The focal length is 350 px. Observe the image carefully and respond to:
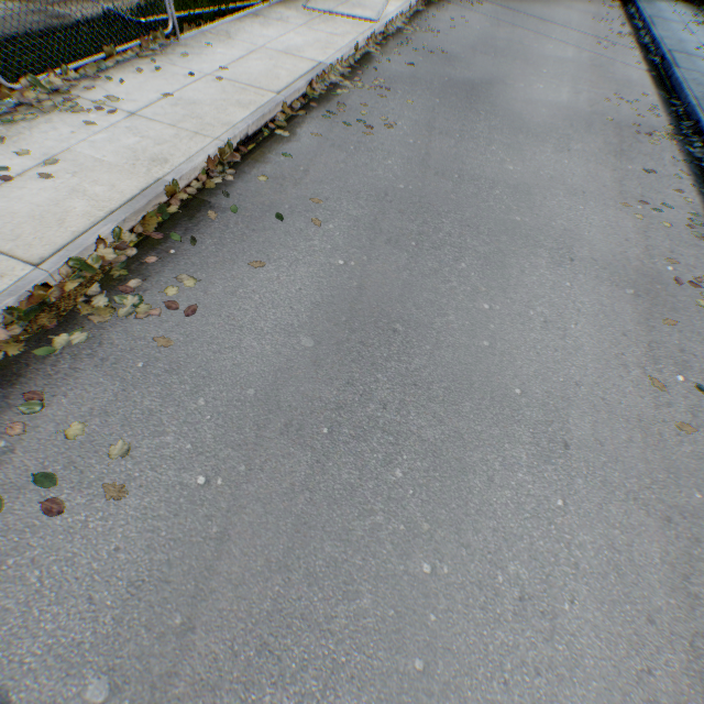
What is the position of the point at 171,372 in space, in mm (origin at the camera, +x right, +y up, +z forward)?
(-1564, -176, 3043)

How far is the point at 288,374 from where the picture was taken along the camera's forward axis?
3.15 m

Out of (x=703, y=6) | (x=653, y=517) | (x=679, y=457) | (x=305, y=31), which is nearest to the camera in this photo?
(x=653, y=517)

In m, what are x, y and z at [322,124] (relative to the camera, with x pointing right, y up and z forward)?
(-0.50, 3.86, 5.98)

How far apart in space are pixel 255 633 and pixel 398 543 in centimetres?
103

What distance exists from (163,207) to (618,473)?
17.8 ft

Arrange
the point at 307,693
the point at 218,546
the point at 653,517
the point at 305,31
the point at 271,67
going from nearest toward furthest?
1. the point at 307,693
2. the point at 218,546
3. the point at 653,517
4. the point at 271,67
5. the point at 305,31

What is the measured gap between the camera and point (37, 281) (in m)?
3.22

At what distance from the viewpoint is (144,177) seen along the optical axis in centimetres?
427

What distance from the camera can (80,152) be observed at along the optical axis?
444 centimetres

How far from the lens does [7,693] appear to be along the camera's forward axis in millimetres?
1871

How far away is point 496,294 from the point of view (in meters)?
4.03

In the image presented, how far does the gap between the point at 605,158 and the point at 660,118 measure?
10.6 feet

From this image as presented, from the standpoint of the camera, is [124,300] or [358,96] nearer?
[124,300]

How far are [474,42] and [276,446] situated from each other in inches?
484

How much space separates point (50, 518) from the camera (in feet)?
7.68

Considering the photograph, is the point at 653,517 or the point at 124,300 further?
the point at 124,300

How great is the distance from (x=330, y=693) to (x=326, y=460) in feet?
4.36

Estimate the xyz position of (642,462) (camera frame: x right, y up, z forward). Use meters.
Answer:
(2.49, -0.95, 3.02)

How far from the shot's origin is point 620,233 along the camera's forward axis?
16.4ft

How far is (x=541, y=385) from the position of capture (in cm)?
337

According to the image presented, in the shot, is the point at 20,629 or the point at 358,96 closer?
the point at 20,629

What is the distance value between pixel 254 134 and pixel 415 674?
6640mm
